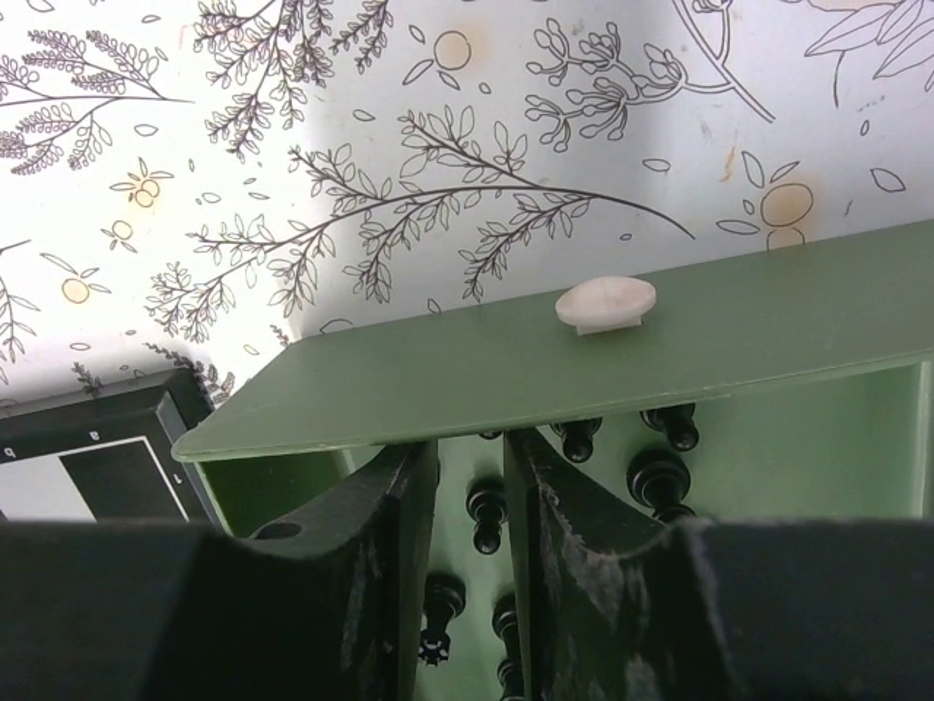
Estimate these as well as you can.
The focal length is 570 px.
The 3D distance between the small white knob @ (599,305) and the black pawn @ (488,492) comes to 0.09 meters.
